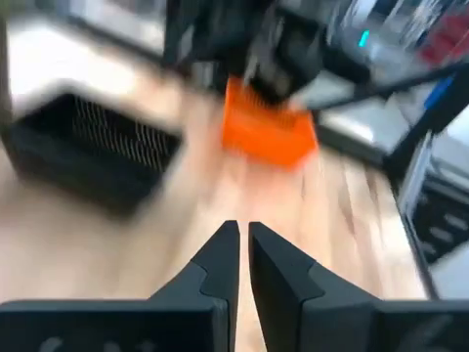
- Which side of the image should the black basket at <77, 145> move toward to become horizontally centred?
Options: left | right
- right
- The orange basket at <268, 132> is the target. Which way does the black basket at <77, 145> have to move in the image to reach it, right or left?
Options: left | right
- right
